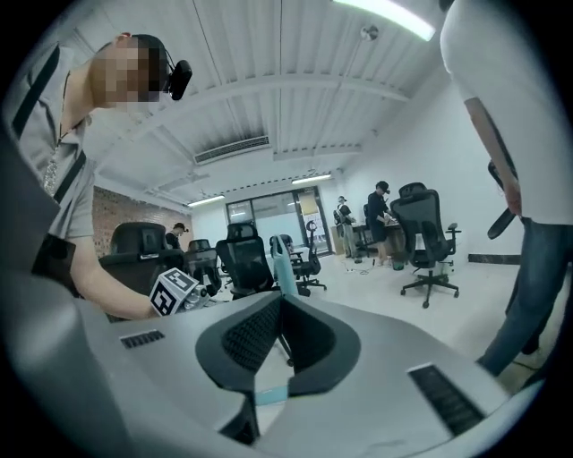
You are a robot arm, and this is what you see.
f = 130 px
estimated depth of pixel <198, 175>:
106 in.
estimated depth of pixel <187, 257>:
62 in.
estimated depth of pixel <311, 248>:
80 in.
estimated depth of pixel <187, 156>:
83 in.
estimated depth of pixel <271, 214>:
174 in.
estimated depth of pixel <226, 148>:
80 in.
